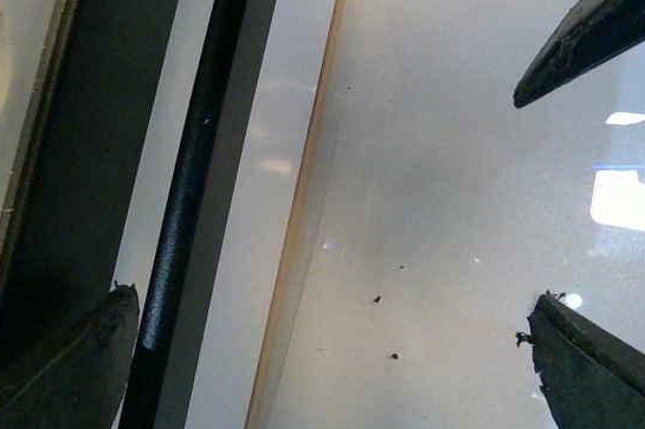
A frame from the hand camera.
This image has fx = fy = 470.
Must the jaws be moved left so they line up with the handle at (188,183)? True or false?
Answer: True.
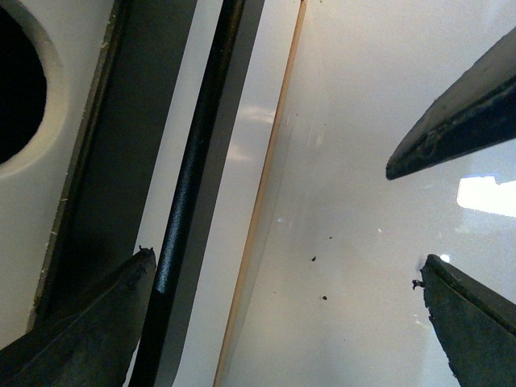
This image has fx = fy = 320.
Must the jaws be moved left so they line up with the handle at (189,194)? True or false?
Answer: True.
